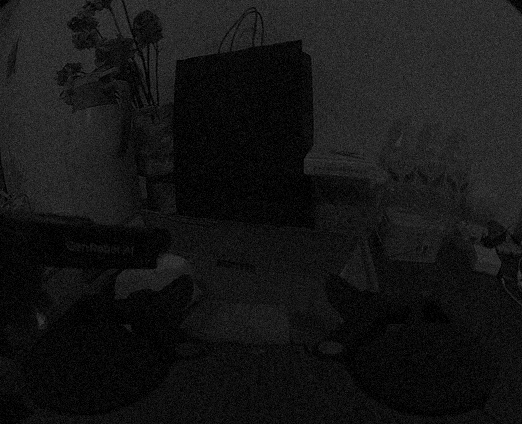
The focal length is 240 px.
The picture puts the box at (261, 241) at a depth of 31.2 centimeters.
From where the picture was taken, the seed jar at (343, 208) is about 36.1 centimeters away.
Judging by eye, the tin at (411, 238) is 32.1 centimeters from the camera.
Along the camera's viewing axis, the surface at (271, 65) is 31.9 centimeters out.
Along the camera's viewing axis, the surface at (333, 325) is 23.6 centimeters out.
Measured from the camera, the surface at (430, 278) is 29.2 centimeters away.
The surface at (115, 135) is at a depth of 33.1 centimeters.
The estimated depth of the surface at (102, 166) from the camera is 32.8 centimeters.
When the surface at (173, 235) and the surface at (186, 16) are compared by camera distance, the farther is the surface at (186, 16).
